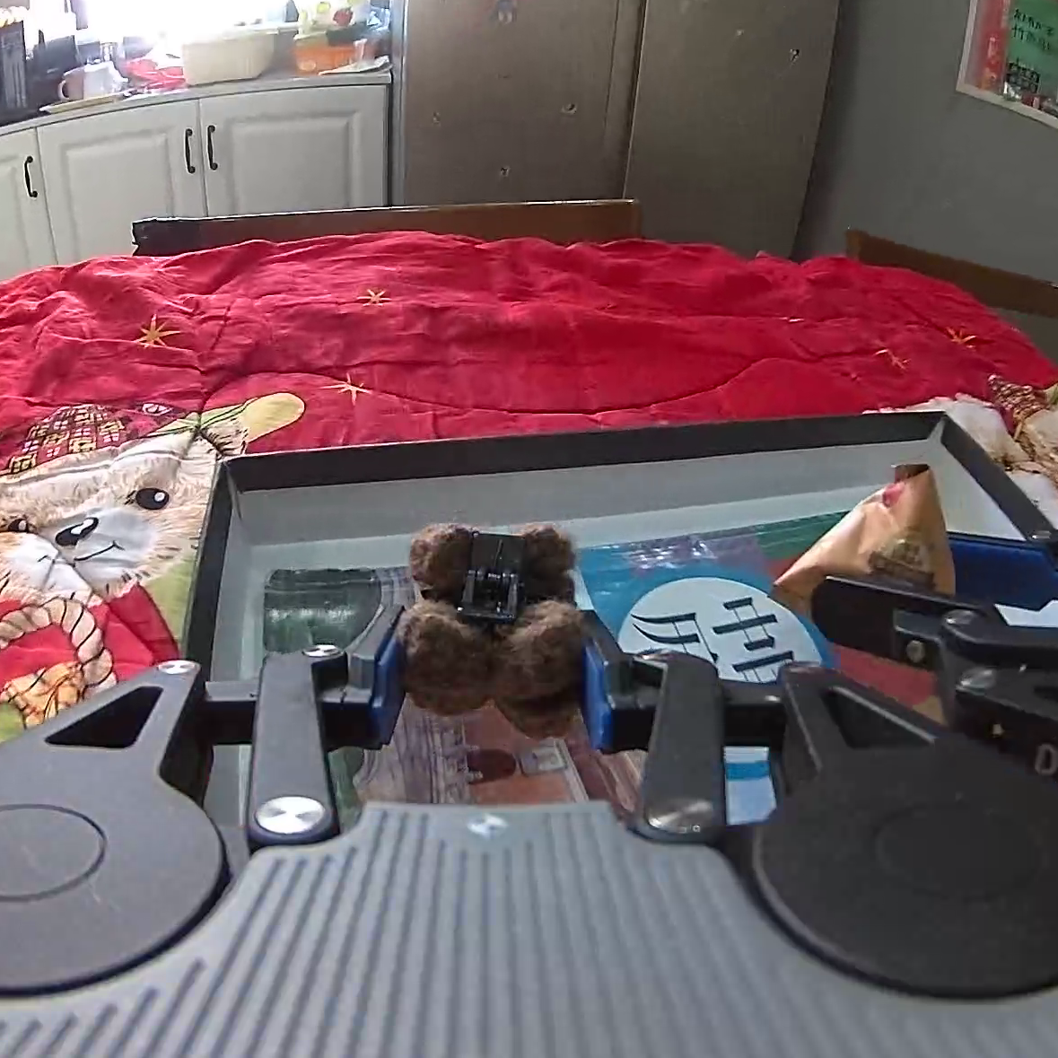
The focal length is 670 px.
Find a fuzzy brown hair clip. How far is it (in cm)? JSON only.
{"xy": [463, 662], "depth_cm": 13.0}
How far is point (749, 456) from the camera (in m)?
0.25
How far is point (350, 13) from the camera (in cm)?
138.7
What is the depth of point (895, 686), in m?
0.19
